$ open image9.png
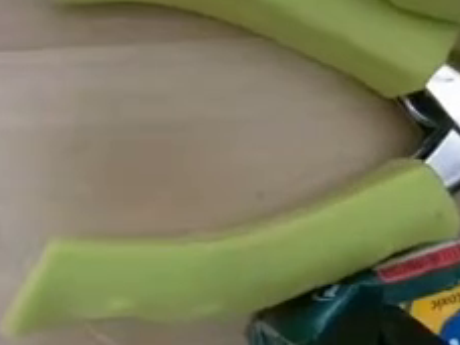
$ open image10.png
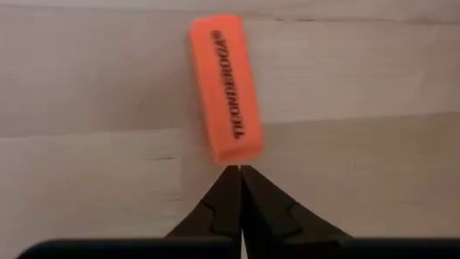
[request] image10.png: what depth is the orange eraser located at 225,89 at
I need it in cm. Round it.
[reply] That's 11 cm.
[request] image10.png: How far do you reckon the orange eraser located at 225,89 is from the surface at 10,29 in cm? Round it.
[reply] I get 8 cm.
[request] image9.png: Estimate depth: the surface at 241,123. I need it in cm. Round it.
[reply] I'd estimate 12 cm.
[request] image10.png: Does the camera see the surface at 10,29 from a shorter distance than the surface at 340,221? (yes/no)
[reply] yes
